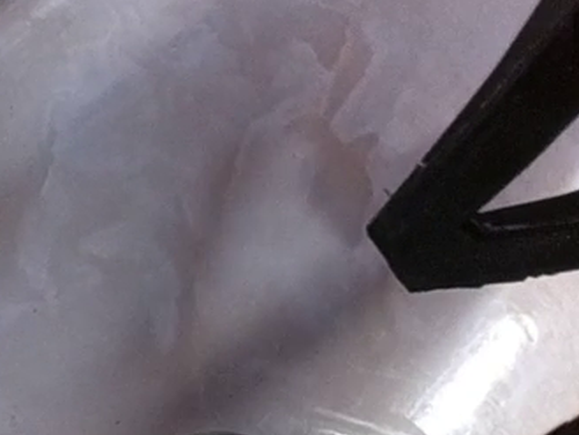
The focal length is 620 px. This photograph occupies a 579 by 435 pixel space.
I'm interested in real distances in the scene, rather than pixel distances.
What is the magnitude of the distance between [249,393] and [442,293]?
0.045 metres

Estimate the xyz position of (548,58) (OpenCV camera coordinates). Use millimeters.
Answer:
(37, -22, 81)

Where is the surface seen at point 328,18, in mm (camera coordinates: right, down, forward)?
(9, -44, 135)

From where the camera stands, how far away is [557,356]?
0.432ft

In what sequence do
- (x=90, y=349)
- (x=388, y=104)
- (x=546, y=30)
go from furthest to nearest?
(x=388, y=104) → (x=90, y=349) → (x=546, y=30)

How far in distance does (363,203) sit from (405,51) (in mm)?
38

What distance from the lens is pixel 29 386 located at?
0.355 ft

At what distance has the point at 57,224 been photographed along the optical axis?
11.5 centimetres

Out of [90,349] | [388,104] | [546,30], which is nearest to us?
[546,30]

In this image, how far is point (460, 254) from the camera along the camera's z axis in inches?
3.94

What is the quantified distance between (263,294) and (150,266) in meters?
0.023

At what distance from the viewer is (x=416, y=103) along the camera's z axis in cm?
13.5

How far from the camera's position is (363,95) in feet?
0.436

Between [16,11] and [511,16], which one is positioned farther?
[511,16]

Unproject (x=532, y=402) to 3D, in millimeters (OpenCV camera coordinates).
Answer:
(55, 40, 128)

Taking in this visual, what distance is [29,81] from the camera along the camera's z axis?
0.390 ft

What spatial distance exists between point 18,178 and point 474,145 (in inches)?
3.34

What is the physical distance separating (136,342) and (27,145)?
0.045 metres

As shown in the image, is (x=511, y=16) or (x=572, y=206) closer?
(x=572, y=206)

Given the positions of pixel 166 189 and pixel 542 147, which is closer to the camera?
pixel 542 147

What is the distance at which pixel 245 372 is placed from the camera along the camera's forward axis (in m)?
0.117

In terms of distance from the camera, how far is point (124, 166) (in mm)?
120
